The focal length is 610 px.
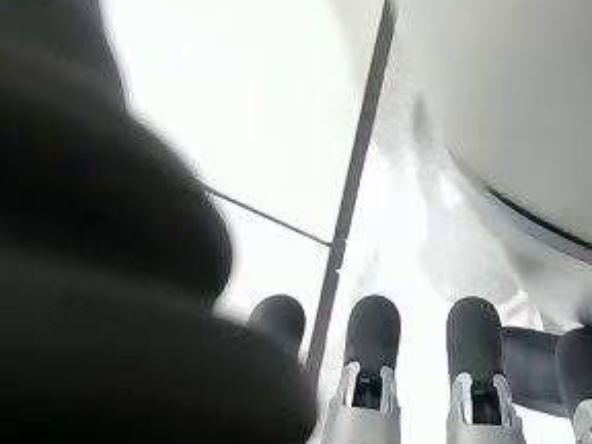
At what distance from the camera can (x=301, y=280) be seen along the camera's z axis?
1.418 ft

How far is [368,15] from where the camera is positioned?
468 mm

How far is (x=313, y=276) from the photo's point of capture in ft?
1.47

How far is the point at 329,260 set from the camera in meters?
0.47
